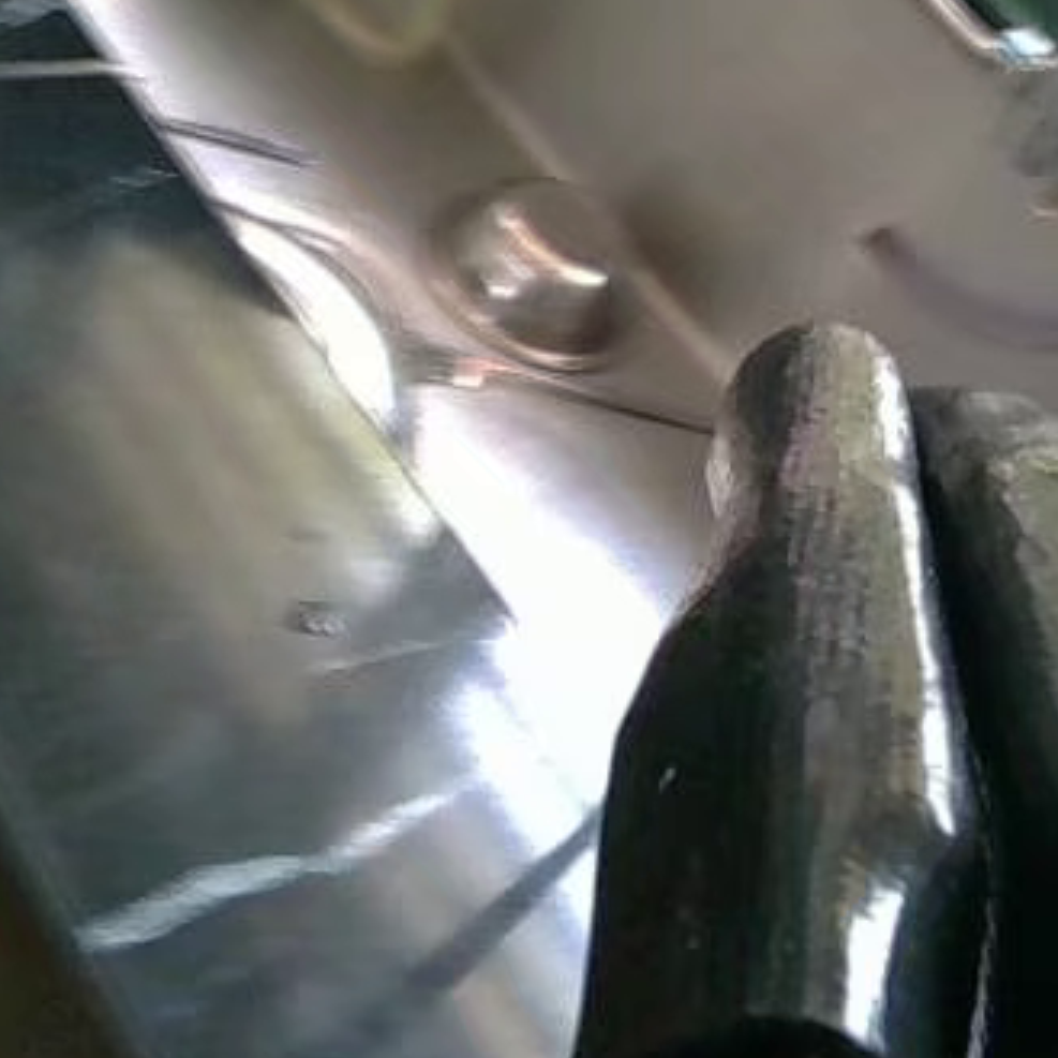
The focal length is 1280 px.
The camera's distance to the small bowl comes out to 62.5 cm.
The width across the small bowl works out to 10.0 cm.
